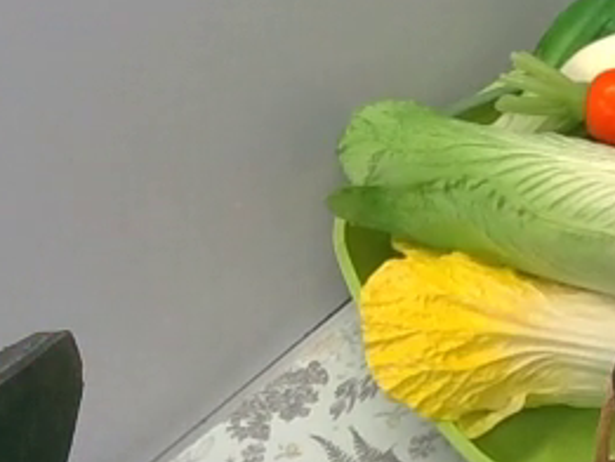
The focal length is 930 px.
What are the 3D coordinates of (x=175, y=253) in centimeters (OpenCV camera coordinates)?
(-8.4, 1.4, 59.8)

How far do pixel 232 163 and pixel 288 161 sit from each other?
0.041 m

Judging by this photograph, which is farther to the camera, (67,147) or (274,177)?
(274,177)

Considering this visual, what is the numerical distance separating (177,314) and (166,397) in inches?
2.82

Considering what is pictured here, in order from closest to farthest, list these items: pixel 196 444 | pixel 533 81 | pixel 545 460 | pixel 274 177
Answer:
pixel 533 81 → pixel 545 460 → pixel 274 177 → pixel 196 444

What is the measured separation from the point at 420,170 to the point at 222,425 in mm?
253

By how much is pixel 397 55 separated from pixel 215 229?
163 mm

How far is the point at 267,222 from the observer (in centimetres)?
62.4

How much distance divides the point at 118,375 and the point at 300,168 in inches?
7.33

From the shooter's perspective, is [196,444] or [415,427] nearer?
[415,427]

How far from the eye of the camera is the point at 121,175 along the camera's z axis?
1.792 feet

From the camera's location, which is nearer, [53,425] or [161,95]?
[53,425]

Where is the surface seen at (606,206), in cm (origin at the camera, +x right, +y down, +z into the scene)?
(15.6, -1.3, 47.6)

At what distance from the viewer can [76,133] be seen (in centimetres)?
51.8

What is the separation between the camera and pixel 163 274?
60.4 cm

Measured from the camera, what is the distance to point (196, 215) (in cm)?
59.0

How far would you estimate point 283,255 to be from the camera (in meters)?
0.648

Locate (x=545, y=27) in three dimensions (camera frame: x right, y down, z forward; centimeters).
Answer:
(17.1, -14.6, 65.7)

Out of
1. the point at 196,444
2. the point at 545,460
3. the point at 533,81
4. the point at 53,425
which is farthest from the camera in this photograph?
the point at 196,444

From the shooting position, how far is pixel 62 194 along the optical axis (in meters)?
0.534

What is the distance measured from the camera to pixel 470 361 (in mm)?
497

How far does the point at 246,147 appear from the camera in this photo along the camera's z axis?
581 millimetres

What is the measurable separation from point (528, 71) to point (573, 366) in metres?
0.168
